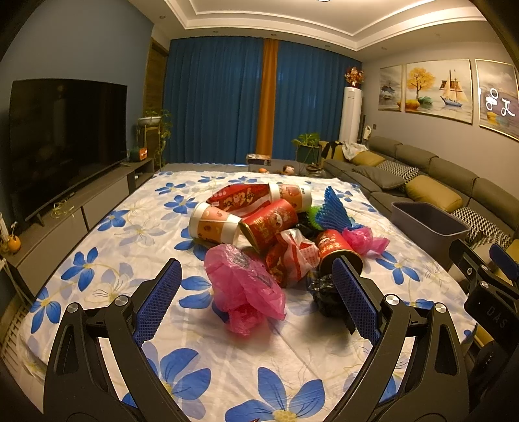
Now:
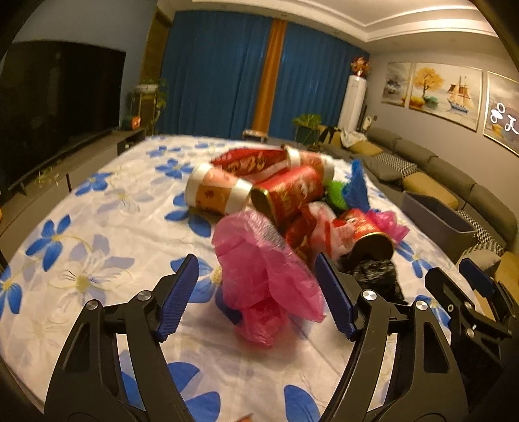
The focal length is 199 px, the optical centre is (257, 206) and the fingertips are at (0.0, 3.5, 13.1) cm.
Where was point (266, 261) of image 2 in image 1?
[236, 276]
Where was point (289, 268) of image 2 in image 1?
[252, 281]
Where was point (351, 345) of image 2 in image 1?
[317, 341]
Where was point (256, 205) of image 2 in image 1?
[245, 234]
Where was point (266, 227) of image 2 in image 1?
[235, 254]
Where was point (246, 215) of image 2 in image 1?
[222, 246]
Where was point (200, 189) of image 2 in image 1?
[200, 224]
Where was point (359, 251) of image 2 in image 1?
[327, 266]
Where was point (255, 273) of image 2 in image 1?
[234, 285]
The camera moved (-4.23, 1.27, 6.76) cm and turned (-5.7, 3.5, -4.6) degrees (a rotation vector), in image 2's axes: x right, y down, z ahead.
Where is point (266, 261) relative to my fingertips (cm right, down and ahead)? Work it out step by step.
Same point in image 1: (236, 276)
Lens distortion: small
Corrected for the turn = (236, 276) rotated by (5.7, -3.5, 4.6) degrees = (220, 253)
Parallax in x = 220 - 266 = -46 px
Pixels from centre = 220 - 257 = -37 px
Depth = (focal length * move right - pixels from centre * move ahead) / parallax = (199 * (-4.23) - (-37) * 6.76) / (-46) = (-841.77 - (-250.12)) / (-46) = -591.65 / (-46) = 12.9 cm
Right of the camera = (x - centre x) * depth / focal length = (266 - 257) * 12.9 / 199 = 0.6 cm
Down from the camera = (y - centre y) * depth / focal length = (261 - 206) * 12.9 / 199 = 3.6 cm
From the fingertips = (right, down, depth) - fingertips = (0.6, 3.6, 12.9) - (0.0, 3.5, 13.1) = (0.6, 0.1, -0.2) cm
Between the fingers? yes
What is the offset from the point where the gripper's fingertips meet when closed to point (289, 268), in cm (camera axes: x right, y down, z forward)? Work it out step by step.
Same point in image 1: (252, 281)
Lens distortion: small
Corrected for the turn = (252, 281) rotated by (5.7, -3.5, 4.6) degrees = (235, 258)
Parallax in x = 235 - 289 = -54 px
Pixels from centre = 235 - 257 = -22 px
Depth = (focal length * move right - pixels from centre * move ahead) / parallax = (199 * (-4.23) - (-22) * 6.76) / (-54) = (-841.77 - (-148.72)) / (-54) = -693.05 / (-54) = 12.8 cm
Right of the camera ~ 2.2 cm
Down from the camera ~ 4.2 cm
From the fingertips = (right, down, depth) - fingertips = (2.2, 4.2, 12.8) - (0.0, 3.5, 13.1) = (2.2, 0.7, -0.3) cm
Between the fingers? maybe
